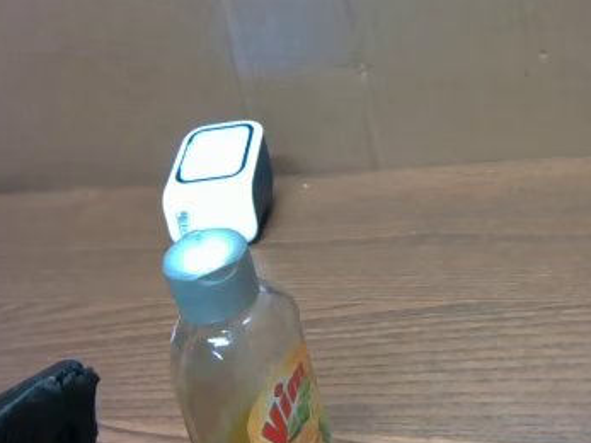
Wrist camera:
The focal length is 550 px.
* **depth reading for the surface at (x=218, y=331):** 8.7 in
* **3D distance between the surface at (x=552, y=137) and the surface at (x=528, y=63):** 3.4 in
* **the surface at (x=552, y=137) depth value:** 22.2 in
